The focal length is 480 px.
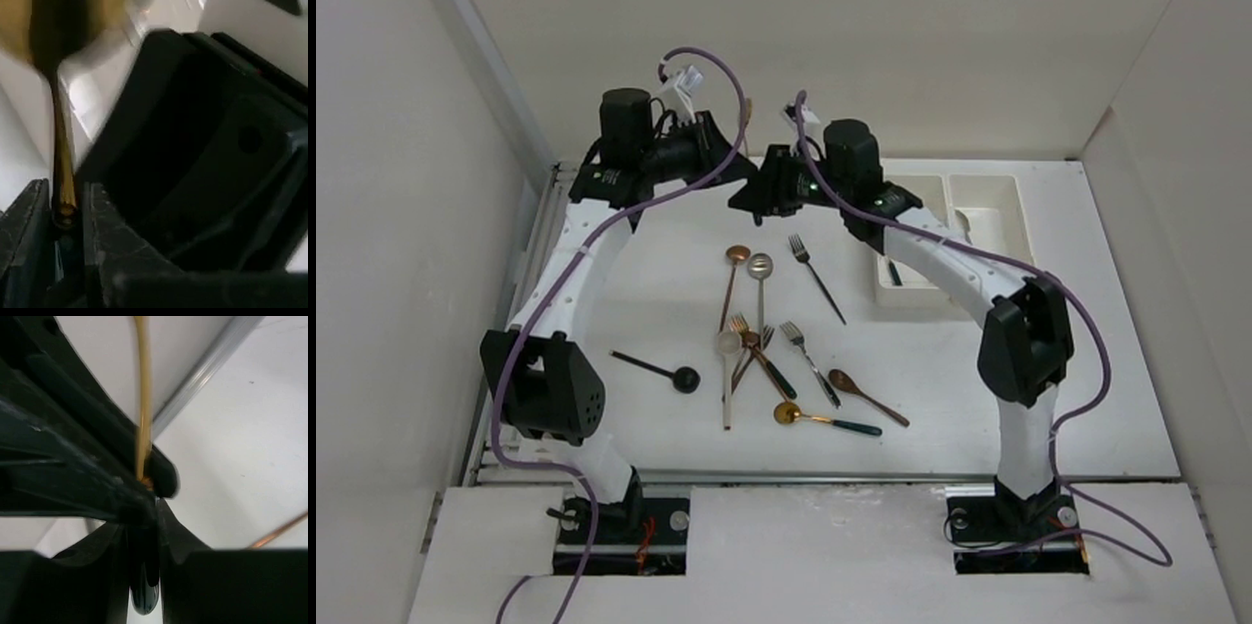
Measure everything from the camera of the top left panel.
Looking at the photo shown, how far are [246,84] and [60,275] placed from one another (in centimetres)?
8.5

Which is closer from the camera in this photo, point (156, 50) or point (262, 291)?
point (262, 291)

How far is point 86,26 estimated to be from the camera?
0.410 ft

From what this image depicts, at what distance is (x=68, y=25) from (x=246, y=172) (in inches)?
2.51

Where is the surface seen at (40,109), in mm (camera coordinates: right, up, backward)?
(-114, 45, -475)

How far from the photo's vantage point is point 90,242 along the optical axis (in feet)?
0.307

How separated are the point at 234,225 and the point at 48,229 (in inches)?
2.12

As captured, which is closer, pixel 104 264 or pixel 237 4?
pixel 104 264

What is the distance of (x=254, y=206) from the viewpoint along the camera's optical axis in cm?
14.2

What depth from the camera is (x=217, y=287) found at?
0.034 meters

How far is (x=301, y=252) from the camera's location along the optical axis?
0.841 meters

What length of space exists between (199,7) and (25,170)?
1.044 feet

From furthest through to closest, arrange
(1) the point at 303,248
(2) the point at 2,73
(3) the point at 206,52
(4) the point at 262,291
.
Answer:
1. (1) the point at 303,248
2. (2) the point at 2,73
3. (3) the point at 206,52
4. (4) the point at 262,291

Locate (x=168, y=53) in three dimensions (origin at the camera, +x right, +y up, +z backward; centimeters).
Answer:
(0.5, 3.3, -16.0)

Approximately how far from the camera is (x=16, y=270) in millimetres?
79

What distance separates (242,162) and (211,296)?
10.9cm

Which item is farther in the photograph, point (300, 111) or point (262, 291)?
point (300, 111)

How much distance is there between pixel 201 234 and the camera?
0.145 metres

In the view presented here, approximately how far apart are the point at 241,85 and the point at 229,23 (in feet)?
0.093

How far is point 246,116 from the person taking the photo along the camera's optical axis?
0.141 m

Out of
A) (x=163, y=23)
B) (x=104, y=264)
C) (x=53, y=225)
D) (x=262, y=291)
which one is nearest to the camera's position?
(x=262, y=291)

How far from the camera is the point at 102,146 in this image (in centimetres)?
17.0

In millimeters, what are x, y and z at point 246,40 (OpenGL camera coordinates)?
(31, 38, -168)
